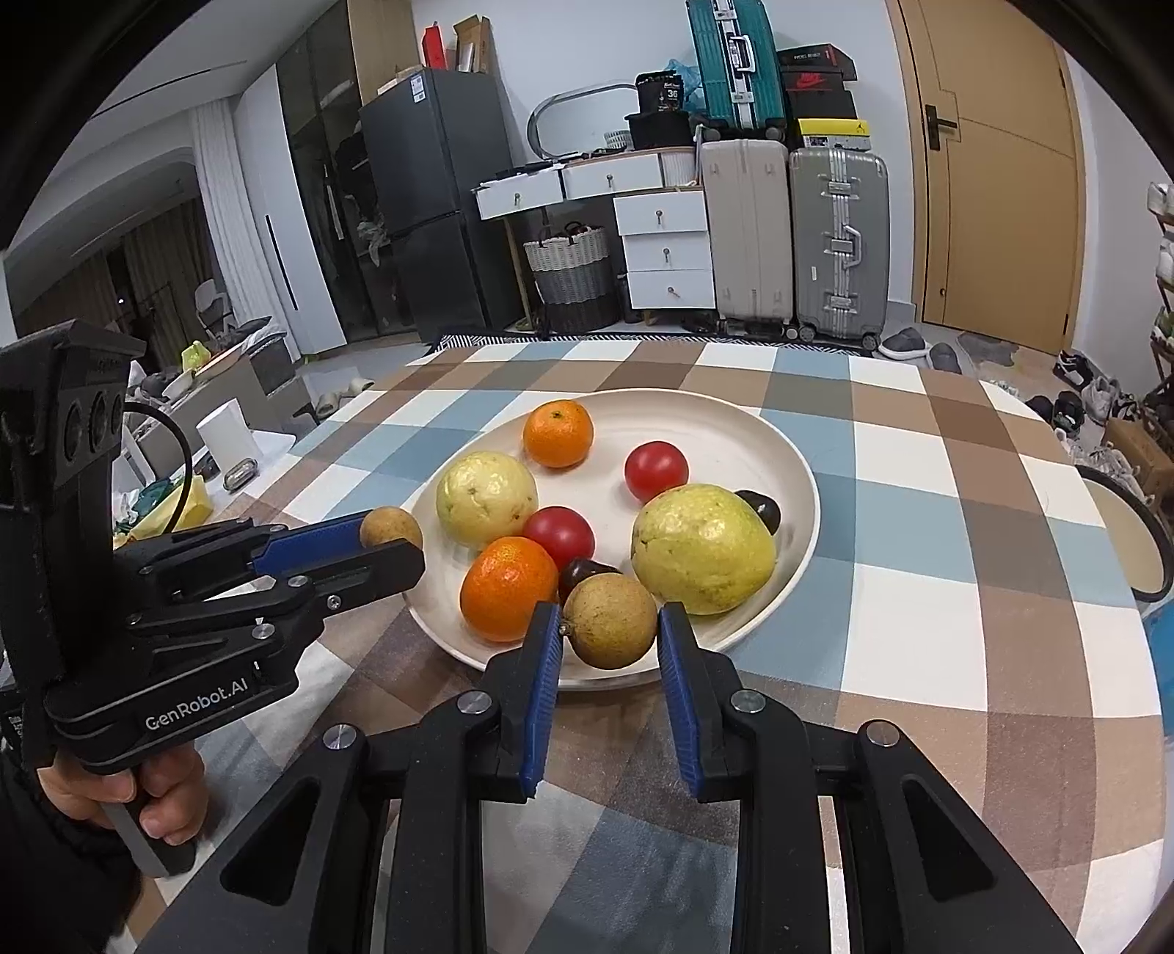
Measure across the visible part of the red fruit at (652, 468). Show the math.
Real size ≈ 3.0 cm
Endpoints: (626, 482), (682, 454)
Size in pixels = √((682 - 626)² + (482 - 454)²) = 63 px
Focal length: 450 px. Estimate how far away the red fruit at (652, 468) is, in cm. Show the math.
Depth = focal length × real size / size in pixels = 450 × 3.0 / 63 = 21.4 cm
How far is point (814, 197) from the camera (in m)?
1.211
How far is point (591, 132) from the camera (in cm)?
171.3
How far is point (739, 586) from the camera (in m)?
0.149
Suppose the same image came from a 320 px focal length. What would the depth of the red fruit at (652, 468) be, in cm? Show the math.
Depth = focal length × real size / size in pixels = 320 × 3.0 / 63 = 15.2 cm
